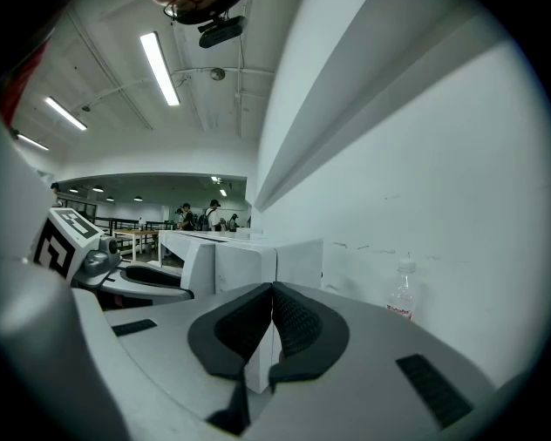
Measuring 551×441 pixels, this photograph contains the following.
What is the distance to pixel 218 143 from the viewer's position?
8.357ft

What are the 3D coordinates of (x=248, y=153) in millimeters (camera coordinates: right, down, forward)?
(-586, -1472, 2690)

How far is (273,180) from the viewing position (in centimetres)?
121.2

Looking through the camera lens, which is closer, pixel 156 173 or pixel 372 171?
pixel 372 171

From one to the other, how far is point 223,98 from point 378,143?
2633 mm

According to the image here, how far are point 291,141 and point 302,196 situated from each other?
31.4 cm

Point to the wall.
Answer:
(459, 223)

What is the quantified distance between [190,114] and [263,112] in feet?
5.28

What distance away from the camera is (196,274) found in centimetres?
15.1

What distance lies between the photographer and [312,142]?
0.61 metres

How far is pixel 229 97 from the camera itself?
166.9 cm

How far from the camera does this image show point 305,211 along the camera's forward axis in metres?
0.72

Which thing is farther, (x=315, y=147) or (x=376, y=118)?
(x=315, y=147)

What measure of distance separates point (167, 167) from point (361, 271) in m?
3.50

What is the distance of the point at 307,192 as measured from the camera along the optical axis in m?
0.71

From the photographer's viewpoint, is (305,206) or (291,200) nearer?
(305,206)

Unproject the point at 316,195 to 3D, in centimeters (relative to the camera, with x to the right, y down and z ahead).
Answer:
(19.7, -12.0, 61.9)

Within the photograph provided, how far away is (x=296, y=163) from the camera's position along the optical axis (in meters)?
0.86
